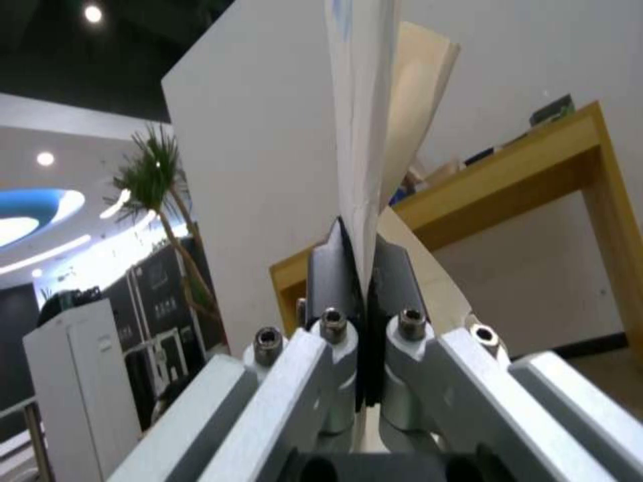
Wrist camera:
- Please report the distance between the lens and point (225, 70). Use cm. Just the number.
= 212.4
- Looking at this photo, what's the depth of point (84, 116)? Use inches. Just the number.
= 147.1
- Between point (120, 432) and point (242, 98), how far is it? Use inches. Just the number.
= 67.6
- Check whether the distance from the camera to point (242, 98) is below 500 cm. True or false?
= true
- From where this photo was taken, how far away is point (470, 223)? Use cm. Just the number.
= 140.5
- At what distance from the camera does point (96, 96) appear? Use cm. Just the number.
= 381.6
